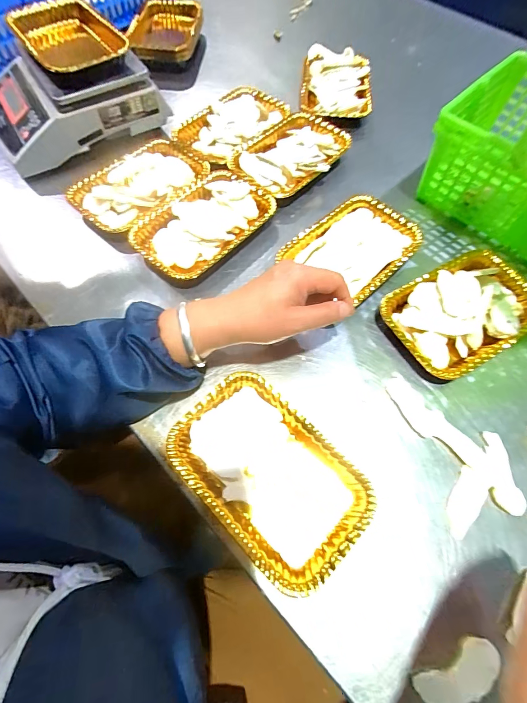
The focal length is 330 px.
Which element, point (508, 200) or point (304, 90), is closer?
point (508, 200)

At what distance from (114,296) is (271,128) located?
1.215 feet

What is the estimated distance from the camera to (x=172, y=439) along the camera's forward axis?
12.59 inches

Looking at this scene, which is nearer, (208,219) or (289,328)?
(289,328)

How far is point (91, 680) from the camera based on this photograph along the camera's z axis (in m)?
0.148

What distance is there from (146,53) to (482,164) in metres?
0.595

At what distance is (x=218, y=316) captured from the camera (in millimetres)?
305

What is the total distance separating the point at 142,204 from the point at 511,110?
578 mm

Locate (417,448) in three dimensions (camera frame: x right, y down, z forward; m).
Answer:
(0.159, 0.100, 0.340)

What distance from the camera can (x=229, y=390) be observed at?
1.148ft

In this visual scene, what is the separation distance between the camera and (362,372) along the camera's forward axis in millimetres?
376

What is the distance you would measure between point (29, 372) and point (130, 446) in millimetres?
140

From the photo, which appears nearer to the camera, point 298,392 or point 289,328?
point 289,328

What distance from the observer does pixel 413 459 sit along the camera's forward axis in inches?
13.25

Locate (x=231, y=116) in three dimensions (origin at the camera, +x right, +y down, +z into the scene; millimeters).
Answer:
(-51, -378, 528)

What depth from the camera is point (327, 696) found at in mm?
298

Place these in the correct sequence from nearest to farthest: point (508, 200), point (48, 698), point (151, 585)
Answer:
point (48, 698)
point (151, 585)
point (508, 200)

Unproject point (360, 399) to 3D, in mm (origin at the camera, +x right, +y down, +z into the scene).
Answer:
(107, 53, 363)

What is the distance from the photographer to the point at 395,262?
1.370 feet

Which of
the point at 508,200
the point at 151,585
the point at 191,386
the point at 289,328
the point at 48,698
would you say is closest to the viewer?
the point at 48,698

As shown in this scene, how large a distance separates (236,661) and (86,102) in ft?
2.275

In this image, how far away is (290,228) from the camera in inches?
18.29

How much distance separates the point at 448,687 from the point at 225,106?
750mm
